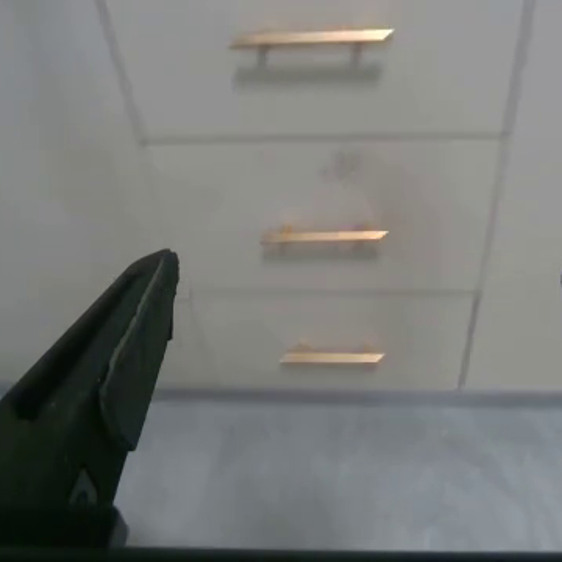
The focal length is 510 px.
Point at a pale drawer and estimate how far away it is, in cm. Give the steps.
Location: (423, 85)
Edge pixels: (127, 70), (509, 70)
Apparent size = 509 − 127 = 382 px
True size ≈ 39.7 cm
Depth = focal length × true size ÷ apparent size = 510 × 39.7 ÷ 382 = 53.0 cm
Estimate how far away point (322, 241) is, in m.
0.66
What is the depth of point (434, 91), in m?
0.54
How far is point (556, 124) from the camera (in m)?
0.55
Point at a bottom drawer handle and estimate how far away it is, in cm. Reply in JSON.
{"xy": [302, 356], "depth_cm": 82.5}
